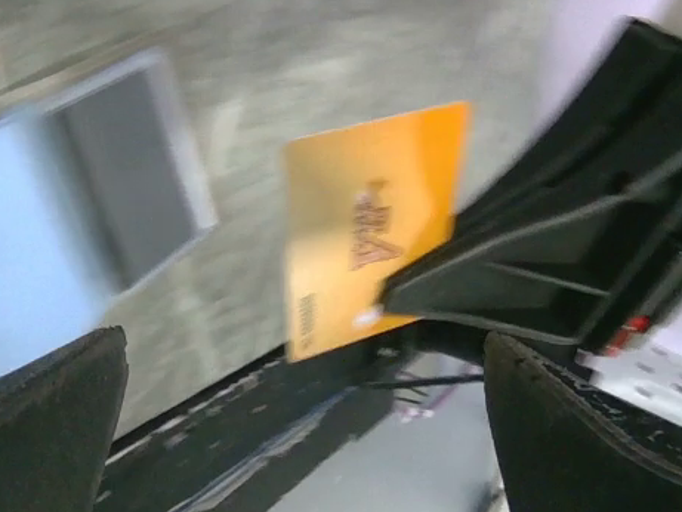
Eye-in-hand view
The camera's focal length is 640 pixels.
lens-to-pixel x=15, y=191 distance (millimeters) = 232
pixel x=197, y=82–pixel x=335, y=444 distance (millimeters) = 309
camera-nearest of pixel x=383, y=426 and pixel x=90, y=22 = pixel x=90, y=22
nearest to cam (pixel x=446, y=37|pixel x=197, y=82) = pixel x=197, y=82
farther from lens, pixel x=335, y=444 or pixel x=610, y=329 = pixel x=335, y=444
